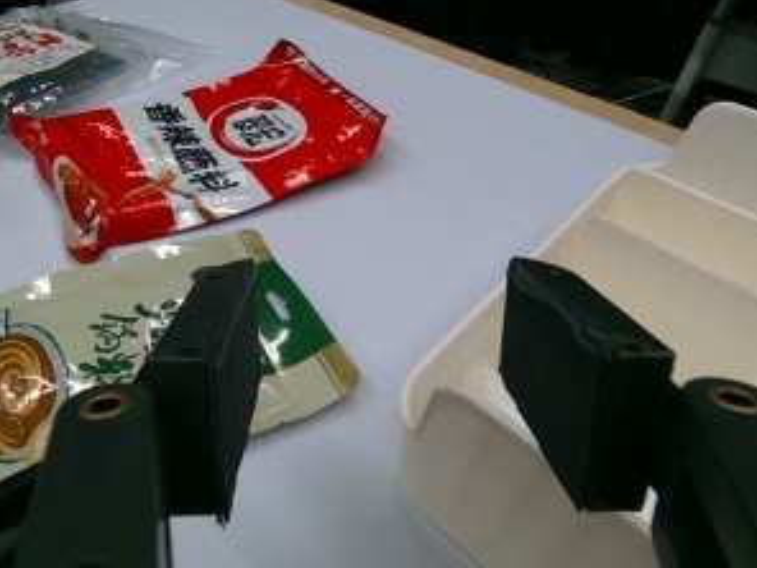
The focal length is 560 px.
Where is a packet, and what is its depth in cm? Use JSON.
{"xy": [175, 162], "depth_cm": 35.4}
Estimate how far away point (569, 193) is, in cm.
36.4
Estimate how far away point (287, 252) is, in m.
0.310
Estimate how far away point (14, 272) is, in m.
0.291
